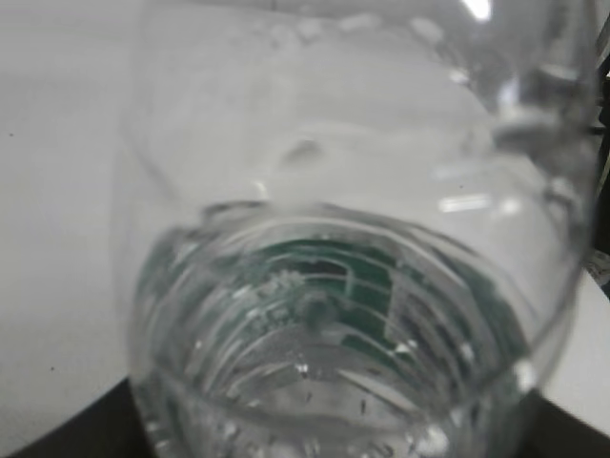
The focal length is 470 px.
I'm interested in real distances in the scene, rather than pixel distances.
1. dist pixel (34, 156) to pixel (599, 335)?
roughly 31.0 cm
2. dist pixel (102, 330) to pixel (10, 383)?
roughly 3.3 cm
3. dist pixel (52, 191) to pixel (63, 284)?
roughly 6.8 cm
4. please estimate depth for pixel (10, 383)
Maybe 15.6 cm.
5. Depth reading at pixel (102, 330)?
Roughly 17.9 cm from the viewpoint.
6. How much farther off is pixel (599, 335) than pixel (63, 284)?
Roughly 4.1 cm farther from the camera.
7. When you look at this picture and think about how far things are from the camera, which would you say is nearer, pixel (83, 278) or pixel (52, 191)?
Pixel (83, 278) is closer to the camera.
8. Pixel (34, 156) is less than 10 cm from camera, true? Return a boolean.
False
